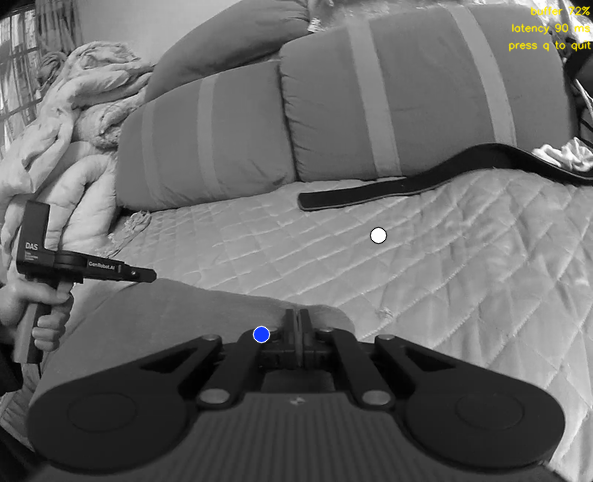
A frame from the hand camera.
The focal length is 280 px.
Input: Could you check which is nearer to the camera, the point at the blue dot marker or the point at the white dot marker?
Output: It's the point at the blue dot marker.
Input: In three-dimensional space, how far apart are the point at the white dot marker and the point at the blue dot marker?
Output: Somewhere around 25.7 centimeters.
